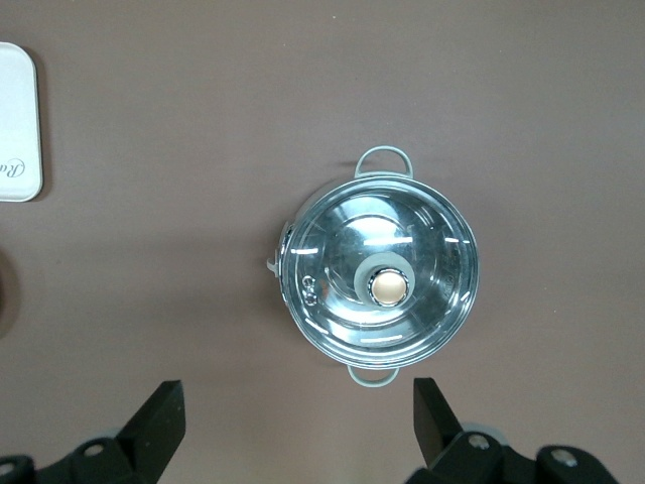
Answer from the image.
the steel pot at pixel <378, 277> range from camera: 411 millimeters
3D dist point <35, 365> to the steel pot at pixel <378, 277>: 577 millimeters
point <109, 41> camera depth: 546 millimeters
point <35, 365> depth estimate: 614 millimeters
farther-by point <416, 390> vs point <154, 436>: 21 millimeters
